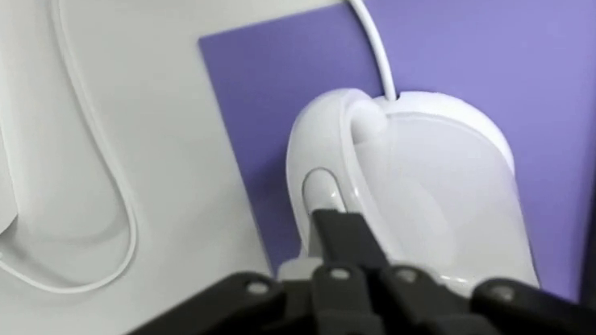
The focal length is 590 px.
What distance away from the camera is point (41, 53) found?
1.394 feet

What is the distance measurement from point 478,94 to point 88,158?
29.6 cm

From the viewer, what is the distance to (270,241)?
0.480 meters

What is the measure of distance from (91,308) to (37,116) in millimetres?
209

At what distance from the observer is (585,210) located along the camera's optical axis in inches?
16.76

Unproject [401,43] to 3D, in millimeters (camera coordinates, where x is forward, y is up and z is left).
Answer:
(382, 78, -63)

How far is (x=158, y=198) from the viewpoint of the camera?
1.564 ft

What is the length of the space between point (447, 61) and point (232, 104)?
14.5 centimetres

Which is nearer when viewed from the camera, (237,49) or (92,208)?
(237,49)

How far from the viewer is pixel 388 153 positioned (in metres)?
0.334

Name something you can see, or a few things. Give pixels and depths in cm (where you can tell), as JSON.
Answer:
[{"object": "white plastic kettle", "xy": [448, 192], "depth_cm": 31.9}, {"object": "flat purple mat", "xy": [489, 38], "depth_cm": 37.5}, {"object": "oval white button", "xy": [323, 190], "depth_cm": 26.3}, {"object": "thin white cord", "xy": [133, 226]}]

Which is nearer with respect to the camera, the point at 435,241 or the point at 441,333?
the point at 441,333

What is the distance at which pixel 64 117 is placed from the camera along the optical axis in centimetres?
45.1

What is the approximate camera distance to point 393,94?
393mm

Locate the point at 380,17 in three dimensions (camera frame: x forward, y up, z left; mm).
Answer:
(376, 93, -50)

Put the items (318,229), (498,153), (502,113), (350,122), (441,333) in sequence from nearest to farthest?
1. (441,333)
2. (318,229)
3. (350,122)
4. (498,153)
5. (502,113)

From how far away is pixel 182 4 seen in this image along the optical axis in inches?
15.35

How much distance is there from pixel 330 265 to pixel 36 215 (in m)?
0.446
